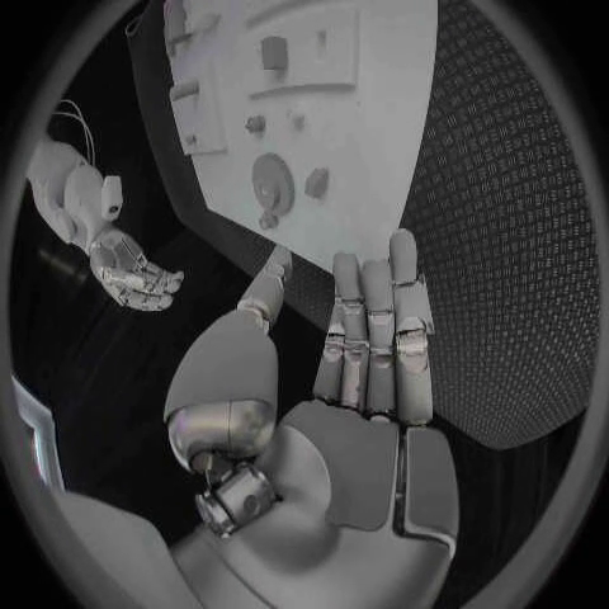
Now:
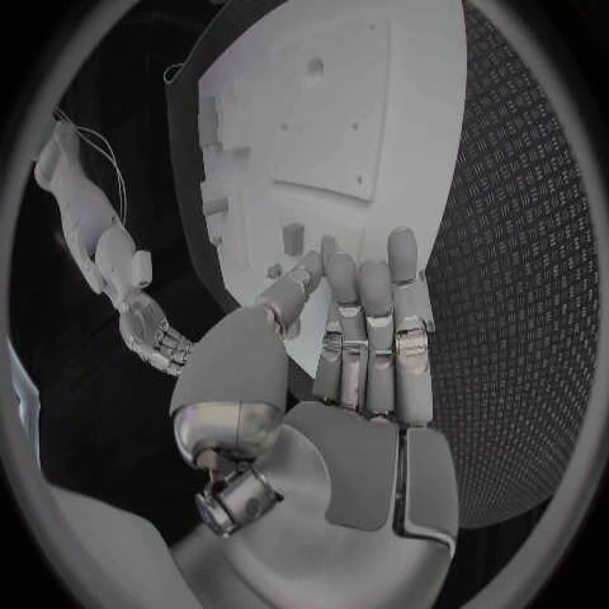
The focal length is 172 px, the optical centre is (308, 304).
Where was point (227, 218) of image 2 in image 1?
[199, 103]
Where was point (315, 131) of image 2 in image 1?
out of view
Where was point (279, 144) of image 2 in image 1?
out of view
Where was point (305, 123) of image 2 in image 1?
out of view
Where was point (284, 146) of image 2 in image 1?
out of view
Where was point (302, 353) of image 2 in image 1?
[298, 234]
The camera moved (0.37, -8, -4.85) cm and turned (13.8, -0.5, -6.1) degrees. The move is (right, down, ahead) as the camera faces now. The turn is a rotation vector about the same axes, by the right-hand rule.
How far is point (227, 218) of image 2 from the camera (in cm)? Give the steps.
Match in image 1: (199, 103)
Lens distortion: too large to triangulate
Estimated depth ≈ 23.4 cm
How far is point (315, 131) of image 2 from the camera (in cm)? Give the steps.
Match in image 1: out of view, so can't triangulate
Estimated depth ≈ 11.0 cm
